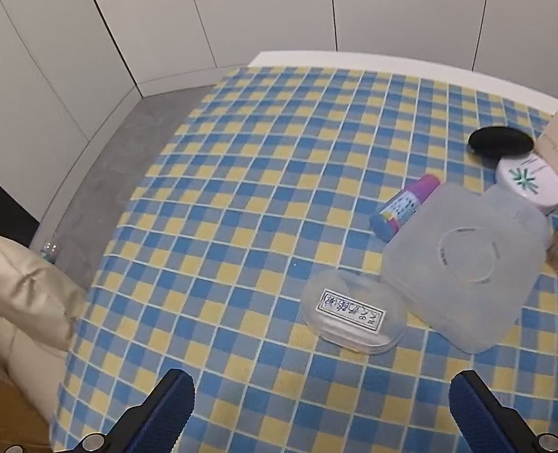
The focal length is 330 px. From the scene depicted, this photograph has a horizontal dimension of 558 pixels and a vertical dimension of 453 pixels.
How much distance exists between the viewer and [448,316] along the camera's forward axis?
0.456 ft

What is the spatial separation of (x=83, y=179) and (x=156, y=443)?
1318mm

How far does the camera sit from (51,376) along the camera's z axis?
24.2cm

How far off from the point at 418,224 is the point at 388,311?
51 mm

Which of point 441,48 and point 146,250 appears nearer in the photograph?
point 146,250

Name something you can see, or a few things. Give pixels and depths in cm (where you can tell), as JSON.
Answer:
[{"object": "purple tube", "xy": [404, 205], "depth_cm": 18.6}, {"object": "clear square box", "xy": [467, 263]}, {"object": "labelled clear oval case", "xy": [353, 314]}, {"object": "blue-and-yellow checked cloth", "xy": [280, 179], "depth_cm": 24.1}]

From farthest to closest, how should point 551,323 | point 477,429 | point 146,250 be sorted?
point 146,250, point 551,323, point 477,429

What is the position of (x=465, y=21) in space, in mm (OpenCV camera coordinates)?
(540, -685, 754)

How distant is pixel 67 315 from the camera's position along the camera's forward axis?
8.26 inches

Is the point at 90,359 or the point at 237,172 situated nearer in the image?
the point at 90,359

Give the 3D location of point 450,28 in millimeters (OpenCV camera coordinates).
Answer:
(507, -666, 801)

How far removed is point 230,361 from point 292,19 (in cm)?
110.8

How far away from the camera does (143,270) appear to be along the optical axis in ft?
0.723

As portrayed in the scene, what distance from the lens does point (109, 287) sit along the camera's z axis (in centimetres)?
21.8

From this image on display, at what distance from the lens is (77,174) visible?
109.8cm

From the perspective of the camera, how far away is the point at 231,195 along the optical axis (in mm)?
241

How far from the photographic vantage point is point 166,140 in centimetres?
110.8

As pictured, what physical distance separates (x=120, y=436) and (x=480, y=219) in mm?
194
